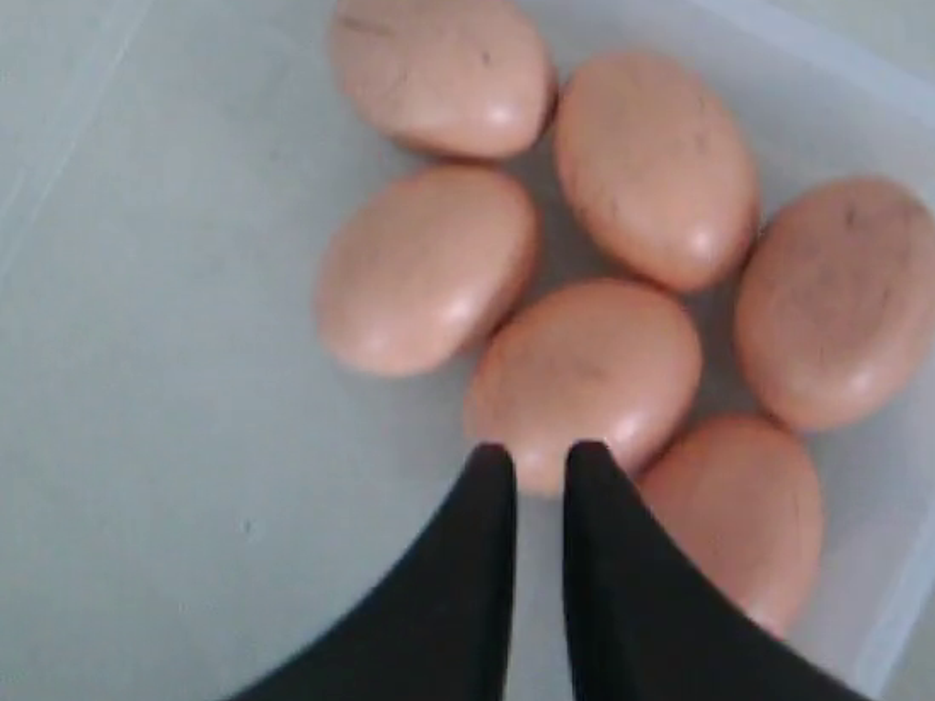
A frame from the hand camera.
Along the viewing direction, how far away is the egg at 583,381? Give it in inches.
Answer: 6.9 inches
For alignment with the egg at 583,381, what lateral step should the arm take? Give it in inches.
Answer: 0.4 inches right
